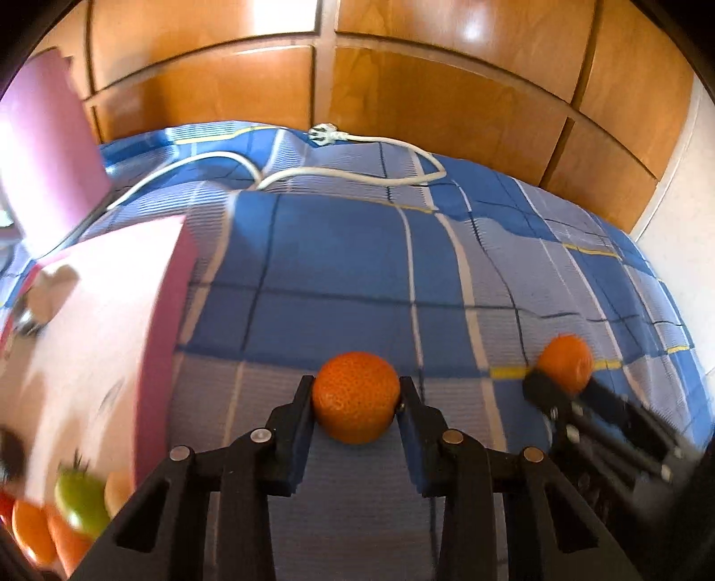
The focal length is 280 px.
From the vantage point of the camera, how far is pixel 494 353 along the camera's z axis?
6.01 inches

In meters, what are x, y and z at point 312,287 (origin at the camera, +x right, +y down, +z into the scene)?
(-0.026, -0.015, 0.166)

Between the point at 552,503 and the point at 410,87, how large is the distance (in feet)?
1.335

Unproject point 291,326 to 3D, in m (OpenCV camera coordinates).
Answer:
(-0.035, 0.009, 0.149)

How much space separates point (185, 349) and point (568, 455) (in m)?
0.187

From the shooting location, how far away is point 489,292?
0.597 ft

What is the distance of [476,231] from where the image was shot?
225 mm

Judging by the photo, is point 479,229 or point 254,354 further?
point 479,229

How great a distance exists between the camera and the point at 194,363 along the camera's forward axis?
0.126 meters

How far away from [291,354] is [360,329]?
0.041 metres

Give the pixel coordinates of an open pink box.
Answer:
(112,322)

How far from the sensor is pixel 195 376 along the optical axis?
0.121 metres

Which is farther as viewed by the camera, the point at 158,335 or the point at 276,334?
the point at 276,334

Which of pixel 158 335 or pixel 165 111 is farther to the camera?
pixel 165 111

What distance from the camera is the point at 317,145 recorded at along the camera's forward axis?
0.309m

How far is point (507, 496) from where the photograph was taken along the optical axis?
0.060 metres

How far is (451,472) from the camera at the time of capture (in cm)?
6.4

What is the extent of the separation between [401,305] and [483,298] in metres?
0.064
